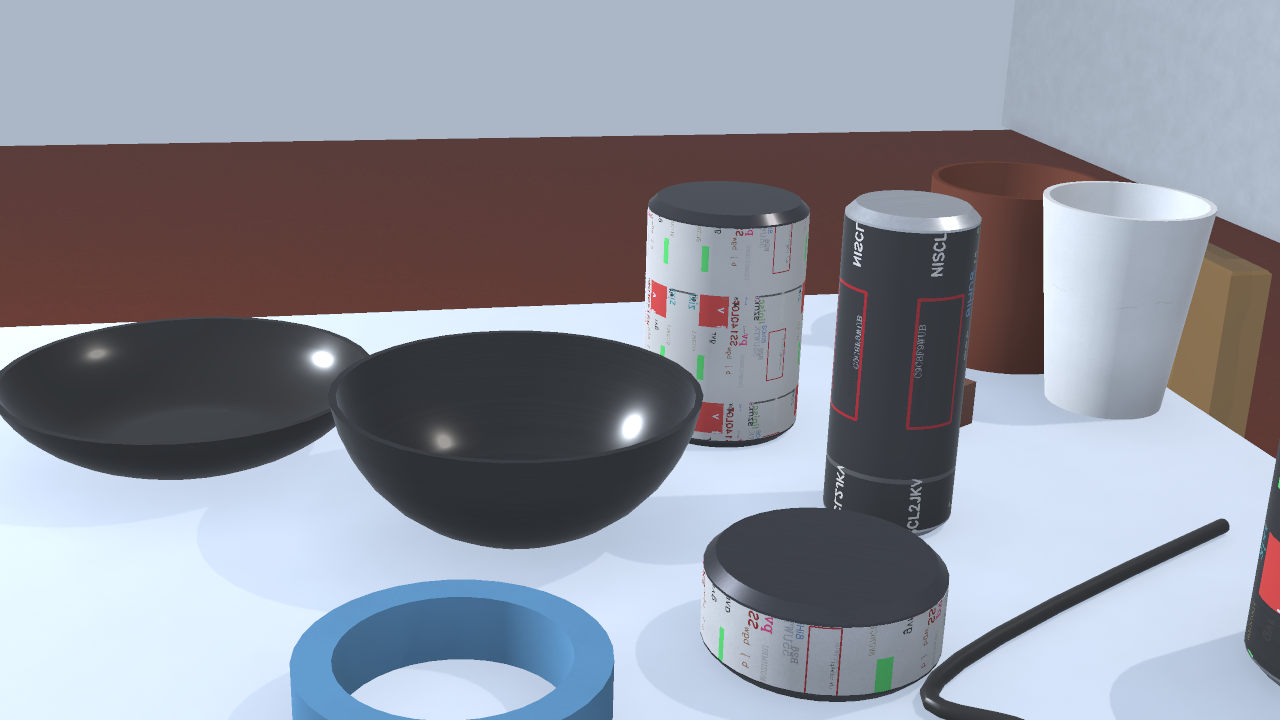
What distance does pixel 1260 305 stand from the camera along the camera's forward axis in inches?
74.30

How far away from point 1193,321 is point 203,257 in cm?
254.3

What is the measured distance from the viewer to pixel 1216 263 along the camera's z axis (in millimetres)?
1900

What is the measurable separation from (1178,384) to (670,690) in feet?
5.284

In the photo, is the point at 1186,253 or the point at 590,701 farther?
the point at 1186,253

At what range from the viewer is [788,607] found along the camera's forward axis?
51.0 centimetres

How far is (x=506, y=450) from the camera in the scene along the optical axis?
688 millimetres

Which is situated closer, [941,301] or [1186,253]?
[941,301]

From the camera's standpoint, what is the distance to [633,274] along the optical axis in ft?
12.341

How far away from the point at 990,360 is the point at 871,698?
345 mm

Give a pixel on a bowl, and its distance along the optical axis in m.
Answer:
(515, 420), 0.695 m

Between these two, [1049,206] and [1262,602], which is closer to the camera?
[1262,602]

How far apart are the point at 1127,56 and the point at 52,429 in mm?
4659

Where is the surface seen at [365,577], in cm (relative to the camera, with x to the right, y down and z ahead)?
(-10.4, 8.2, 59.3)

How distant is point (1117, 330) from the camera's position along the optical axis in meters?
0.751

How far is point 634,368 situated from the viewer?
0.683 metres

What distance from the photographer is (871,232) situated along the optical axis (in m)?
0.599

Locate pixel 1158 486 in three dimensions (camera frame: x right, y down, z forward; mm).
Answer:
(230, 56, 696)
